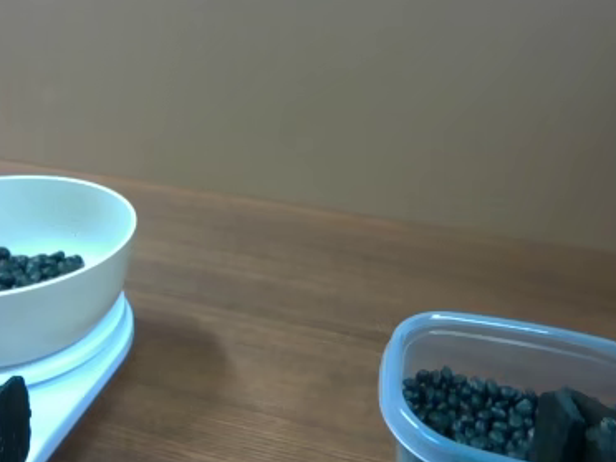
closer one (the surface at (615, 317), the surface at (360, 212)) - The surface at (615, 317)
Distance (the surface at (615, 317), the surface at (186, 156)) - 0.481 m
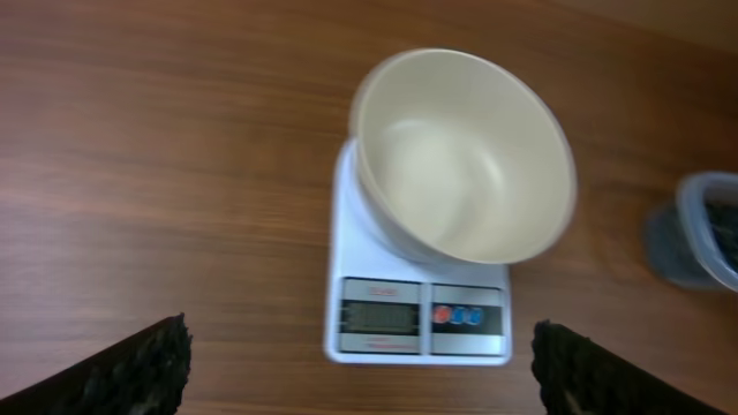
Distance (the scale at pixel (421, 317), the bowl at pixel (461, 156)) - 0.143 m
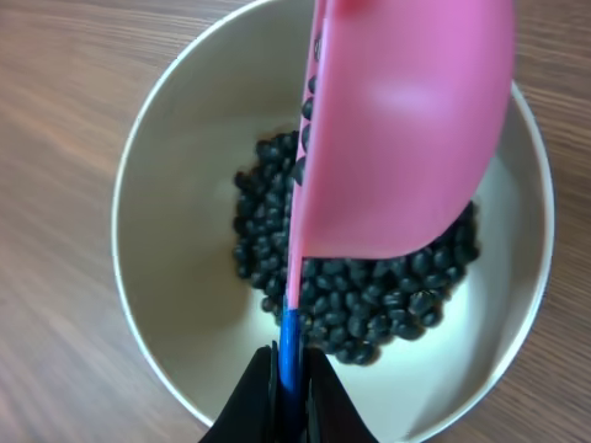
Distance (the surface at (495, 320), the bowl at pixel (168, 246)) - 0.144 m
